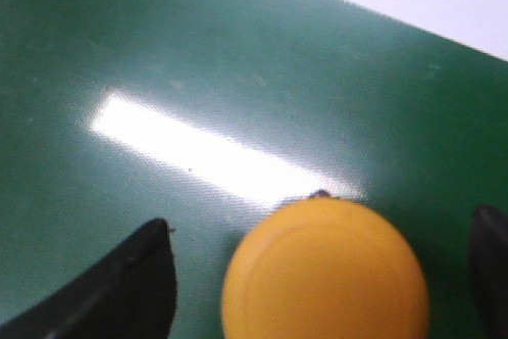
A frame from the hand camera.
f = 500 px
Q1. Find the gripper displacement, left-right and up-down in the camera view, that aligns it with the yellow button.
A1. left by 0.0 cm, then down by 0.8 cm

